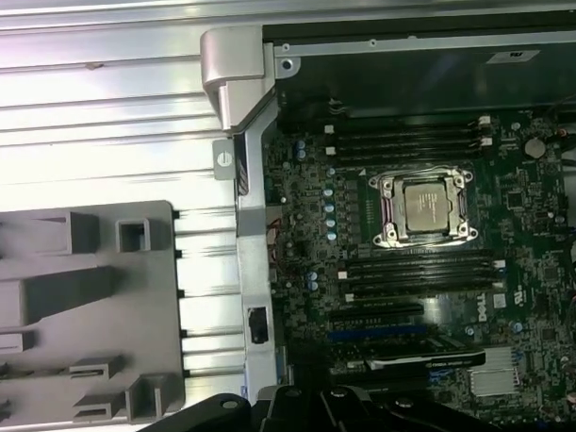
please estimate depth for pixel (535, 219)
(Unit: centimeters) 36
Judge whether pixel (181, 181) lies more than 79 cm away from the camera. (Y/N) N
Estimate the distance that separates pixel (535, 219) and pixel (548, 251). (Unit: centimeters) 3
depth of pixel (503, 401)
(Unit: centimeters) 35
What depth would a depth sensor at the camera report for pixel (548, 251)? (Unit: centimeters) 36
